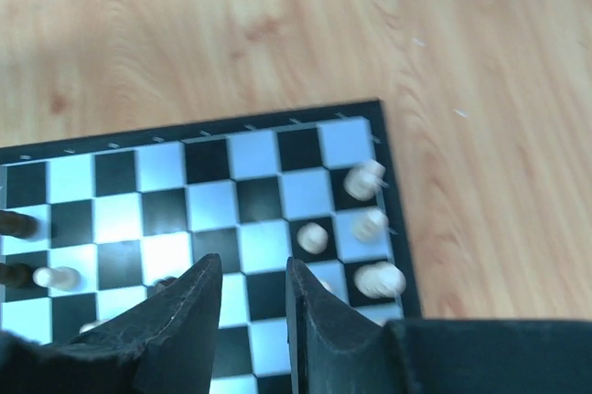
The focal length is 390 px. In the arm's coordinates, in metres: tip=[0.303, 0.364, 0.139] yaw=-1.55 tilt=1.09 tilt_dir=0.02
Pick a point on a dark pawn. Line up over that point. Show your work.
Dark pawn: at (5, 223)
Going straight down, the gripper lands at: (259, 279)
Gap right in the image ≈ -0.156 m
Gap up in the image ≈ 0.033 m
Image right, in the arm's axes = (cos(yaw), sin(yaw)) = (cos(-1.55), sin(-1.55)) = (0.021, -1.000)
Image up, in the arm's axes = (-sin(yaw), cos(yaw)) = (1.000, 0.021)
Move = gap right · image right + gap up · image up = -0.156 · (0.021, -1.000) + 0.033 · (1.000, 0.021) = (0.030, 0.157) m
New position = tip + move = (0.303, 0.364) + (0.030, 0.157) = (0.333, 0.521) m
Length of the move = √(0.030² + 0.157²) = 0.160 m
Lined up before the move (within 0.02 m)? 0.160 ≥ 0.02, so no
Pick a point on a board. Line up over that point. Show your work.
Board: at (146, 198)
Going straight down, the gripper lands at: (259, 279)
Gap right in the image ≈ -0.077 m
Gap up in the image ≈ 0.055 m
Image right, in the arm's axes = (cos(yaw), sin(yaw)) = (cos(-1.55), sin(-1.55)) = (0.021, -1.000)
Image up, in the arm's axes = (-sin(yaw), cos(yaw)) = (1.000, 0.021)
Move = gap right · image right + gap up · image up = -0.077 · (0.021, -1.000) + 0.055 · (1.000, 0.021) = (0.053, 0.078) m
New position = tip + move = (0.303, 0.364) + (0.053, 0.078) = (0.356, 0.442) m
Length of the move = √(0.053² + 0.078²) = 0.094 m
Lined up before the move (within 0.02 m)? 0.094 ≥ 0.02, so no
